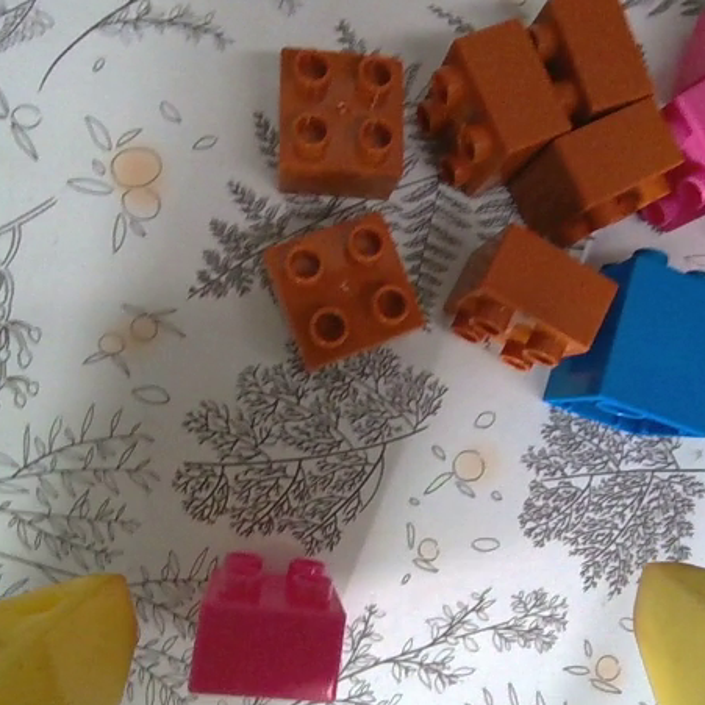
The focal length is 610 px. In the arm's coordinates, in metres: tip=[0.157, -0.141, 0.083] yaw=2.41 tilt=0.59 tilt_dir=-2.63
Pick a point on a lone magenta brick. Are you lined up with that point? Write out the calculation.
Lone magenta brick: at (264, 626)
Spot straight below the gripper: (327, 531)
Error right in the image: about -0.018 m
Error up in the image: about -0.015 m
Image right, in the arm's axes = (cos(yaw), sin(yaw)) = (cos(2.41), sin(2.41)) = (-0.744, 0.668)
Image up, in the arm's axes = (-sin(yaw), cos(yaw)) = (-0.668, -0.744)
Move = error right * image right + error up * image up = -0.018 * (-0.744, 0.668) + (-0.015) * (-0.668, -0.744) = (0.023, -0.001) m
Target = tip + move = (0.157, -0.141) + (0.023, -0.001) = (0.180, -0.142) m
Length of the move = sqrt(0.023^2 + (-0.001)^2) = 0.023 m
Lined up (within 0.02 m)? 0.023 >= 0.02, so no
